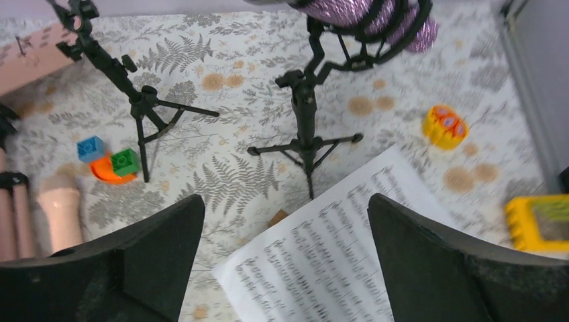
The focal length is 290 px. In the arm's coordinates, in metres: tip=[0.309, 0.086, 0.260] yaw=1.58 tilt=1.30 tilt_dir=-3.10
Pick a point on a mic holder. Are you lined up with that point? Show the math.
Mic holder: pixel (74, 18)
Spot straight below the gripper: (311, 256)
Offset right in the image: about -0.232 m
Offset up in the image: about 0.223 m
Image right, in the arm's axes = (cos(yaw), sin(yaw)) = (cos(1.58), sin(1.58)) = (-0.009, 1.000)
Image up, in the arm's axes = (-sin(yaw), cos(yaw)) = (-1.000, -0.009)
Move = offset right * image right + offset up * image up = -0.232 * (-0.009, 1.000) + 0.223 * (-1.000, -0.009) = (-0.221, -0.234) m
New position = tip + move = (0.309, 0.086) + (-0.221, -0.234) = (0.088, -0.148) m
Length of the move = sqrt((-0.221)^2 + (-0.234)^2) = 0.322 m
Lined up (within 0.02 m)? 0.322 >= 0.02, so no
